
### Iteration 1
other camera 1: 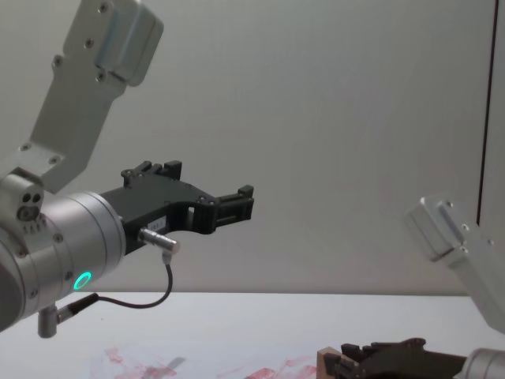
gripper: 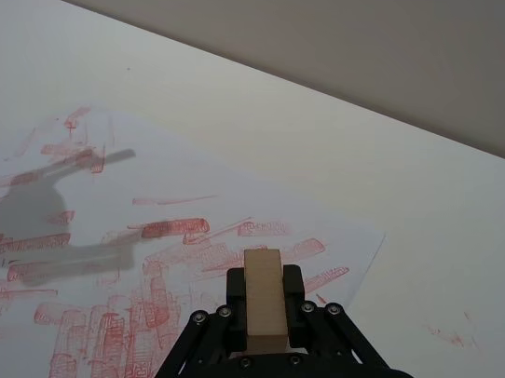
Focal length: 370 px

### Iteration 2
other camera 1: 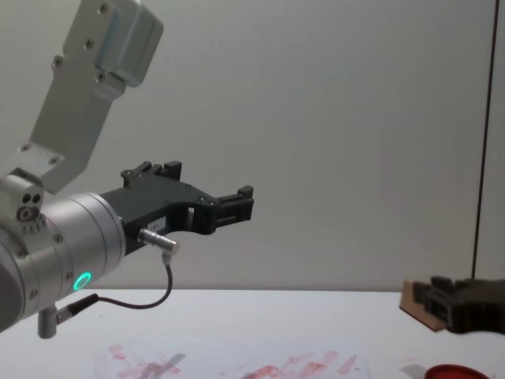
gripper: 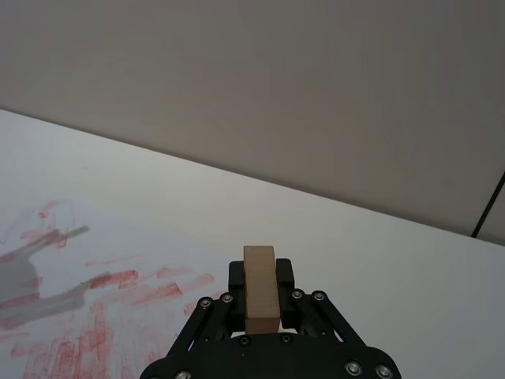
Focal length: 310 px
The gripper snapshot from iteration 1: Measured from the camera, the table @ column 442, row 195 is 25.6 centimetres away.
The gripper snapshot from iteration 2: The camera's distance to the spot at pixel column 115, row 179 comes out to 43.8 centimetres.
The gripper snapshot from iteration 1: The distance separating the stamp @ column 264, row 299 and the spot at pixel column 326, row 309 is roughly 2.7 centimetres.
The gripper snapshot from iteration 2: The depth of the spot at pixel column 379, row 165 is 34.6 centimetres.
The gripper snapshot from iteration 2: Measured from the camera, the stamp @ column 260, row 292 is 15.7 centimetres away.
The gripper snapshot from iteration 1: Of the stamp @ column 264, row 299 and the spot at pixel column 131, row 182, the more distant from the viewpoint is the spot at pixel column 131, row 182.
